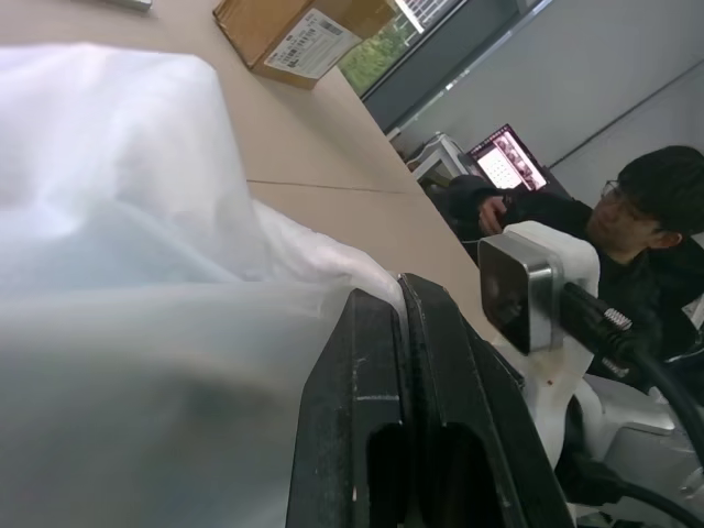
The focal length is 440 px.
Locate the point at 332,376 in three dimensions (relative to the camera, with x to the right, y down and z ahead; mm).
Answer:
(-3, 17, 64)

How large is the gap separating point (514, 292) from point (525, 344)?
0.019m

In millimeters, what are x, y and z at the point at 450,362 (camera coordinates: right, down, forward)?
(15, 15, 65)

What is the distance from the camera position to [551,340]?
147 mm

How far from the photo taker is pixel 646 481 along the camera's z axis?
0.192 m

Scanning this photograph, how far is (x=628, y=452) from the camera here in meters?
0.192

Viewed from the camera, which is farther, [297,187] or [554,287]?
[297,187]

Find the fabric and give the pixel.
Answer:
(133, 219)

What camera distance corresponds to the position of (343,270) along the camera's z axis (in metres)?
0.090

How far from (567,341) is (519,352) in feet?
0.053

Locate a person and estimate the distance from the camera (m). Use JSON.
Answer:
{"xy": [650, 219], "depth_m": 0.897}

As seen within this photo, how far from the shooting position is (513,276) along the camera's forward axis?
0.485 ft

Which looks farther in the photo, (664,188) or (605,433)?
(664,188)

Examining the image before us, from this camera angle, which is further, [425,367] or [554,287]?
[554,287]

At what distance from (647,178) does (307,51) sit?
0.782 metres

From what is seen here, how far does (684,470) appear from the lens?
18.9 centimetres

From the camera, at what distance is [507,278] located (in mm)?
151

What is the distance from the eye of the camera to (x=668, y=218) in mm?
879

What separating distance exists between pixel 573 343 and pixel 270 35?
396 mm
